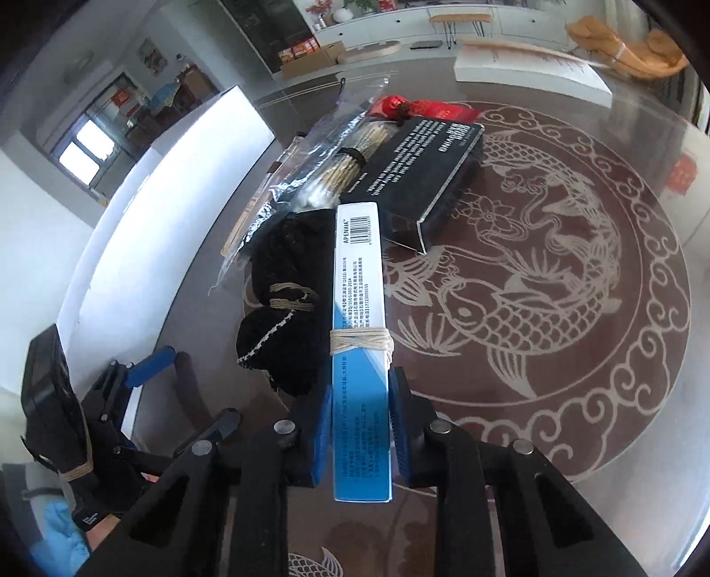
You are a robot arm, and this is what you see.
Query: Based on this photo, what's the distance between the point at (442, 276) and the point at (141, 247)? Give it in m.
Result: Roughly 0.269 meters
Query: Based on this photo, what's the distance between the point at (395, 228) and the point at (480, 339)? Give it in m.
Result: Roughly 0.078 meters
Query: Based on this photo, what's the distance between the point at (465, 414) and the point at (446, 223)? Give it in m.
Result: Roughly 0.117 meters
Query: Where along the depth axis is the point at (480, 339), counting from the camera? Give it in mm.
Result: Roughly 133 millimeters
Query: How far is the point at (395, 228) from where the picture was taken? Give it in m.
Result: Roughly 0.153 meters
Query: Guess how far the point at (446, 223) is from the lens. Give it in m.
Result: Roughly 0.167 meters
